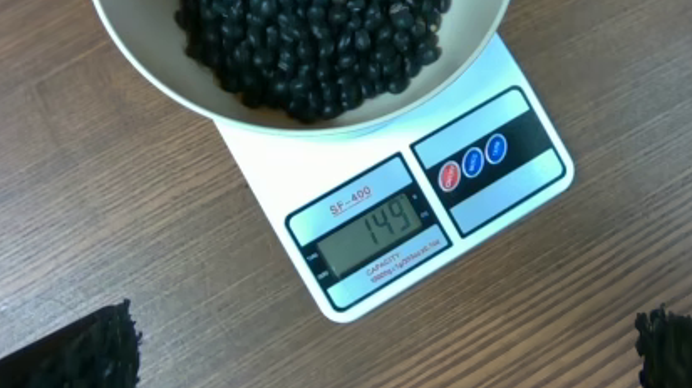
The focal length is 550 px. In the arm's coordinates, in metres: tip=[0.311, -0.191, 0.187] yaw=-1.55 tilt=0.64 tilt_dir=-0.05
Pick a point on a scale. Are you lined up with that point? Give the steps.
Scale: pixel (402, 194)
Spot straight below the gripper: (380, 280)
Error right in the picture ≈ 0.011 m
Error up in the picture ≈ 0.043 m
Picture right, in the arm's axes = (cos(yaw), sin(yaw)) = (cos(-1.55), sin(-1.55)) = (0.021, -1.000)
Picture up, in the arm's axes = (-sin(yaw), cos(yaw)) = (1.000, 0.021)
Move = error right · picture right + error up · picture up = 0.011 · (0.021, -1.000) + 0.043 · (1.000, 0.021) = (0.043, -0.010) m
Target = tip + move = (0.311, -0.191) + (0.043, -0.010) = (0.354, -0.201) m
Distance to move = √(0.043² + (-0.010)²) = 0.044 m
Lined up (within 0.02 m)? 0.044 ≥ 0.02, so no
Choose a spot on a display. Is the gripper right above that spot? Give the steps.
Display: pixel (387, 223)
Spot straight below the gripper: (380, 280)
Error right in the picture ≈ 0.004 m
Error up in the picture ≈ 0.028 m
Picture right, in the arm's axes = (cos(yaw), sin(yaw)) = (cos(-1.55), sin(-1.55)) = (0.021, -1.000)
Picture up, in the arm's axes = (-sin(yaw), cos(yaw)) = (1.000, 0.021)
Move = error right · picture right + error up · picture up = 0.004 · (0.021, -1.000) + 0.028 · (1.000, 0.021) = (0.028, -0.003) m
Target = tip + move = (0.311, -0.191) + (0.028, -0.003) = (0.339, -0.194) m
Distance to move = √(0.028² + (-0.003)²) = 0.028 m
Lined up (within 0.02 m)? 0.028 ≥ 0.02, so no
